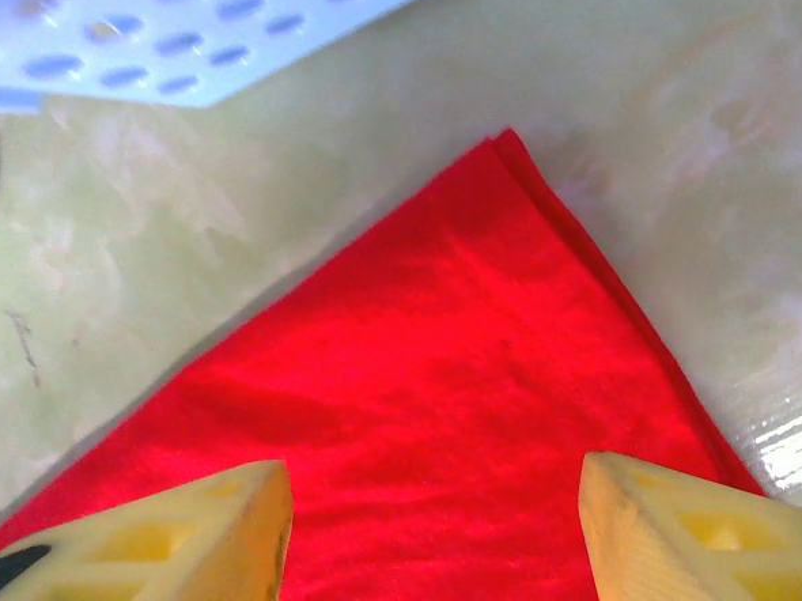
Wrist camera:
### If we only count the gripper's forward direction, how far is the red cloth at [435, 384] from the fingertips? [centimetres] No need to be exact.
4 centimetres

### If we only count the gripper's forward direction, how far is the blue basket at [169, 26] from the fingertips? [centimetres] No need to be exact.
3 centimetres

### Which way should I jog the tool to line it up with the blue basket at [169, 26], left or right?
Left

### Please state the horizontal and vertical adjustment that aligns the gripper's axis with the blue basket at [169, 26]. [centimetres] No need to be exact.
4 centimetres left, 7 centimetres up

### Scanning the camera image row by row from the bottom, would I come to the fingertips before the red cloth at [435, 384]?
Yes

